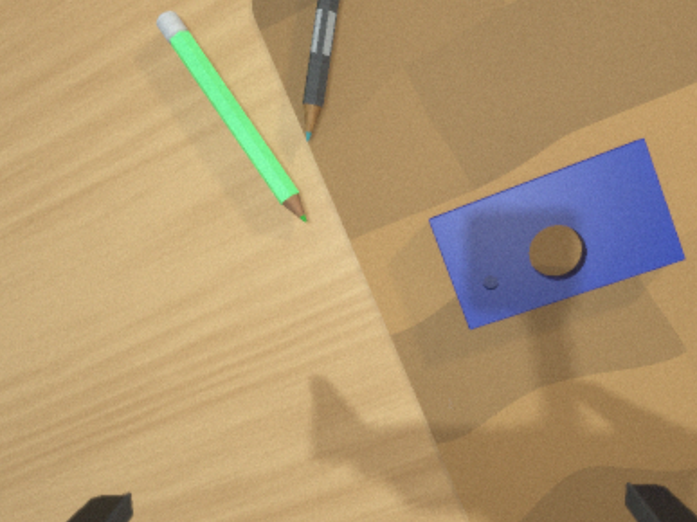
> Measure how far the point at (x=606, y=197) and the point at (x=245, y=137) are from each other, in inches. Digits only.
6.1
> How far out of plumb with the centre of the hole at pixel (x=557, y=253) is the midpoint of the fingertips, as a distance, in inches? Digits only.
2.6
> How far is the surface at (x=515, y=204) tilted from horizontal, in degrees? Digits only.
0
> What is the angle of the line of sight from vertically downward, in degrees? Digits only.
16
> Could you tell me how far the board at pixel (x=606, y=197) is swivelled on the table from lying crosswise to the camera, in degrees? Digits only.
22
